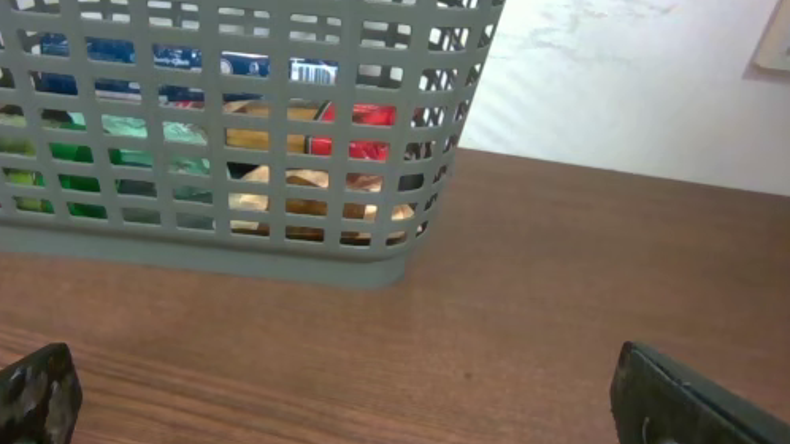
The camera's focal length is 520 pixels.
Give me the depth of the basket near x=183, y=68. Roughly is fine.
0.28 m
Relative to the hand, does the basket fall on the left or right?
Left
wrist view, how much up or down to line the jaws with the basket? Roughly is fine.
0.01 m up
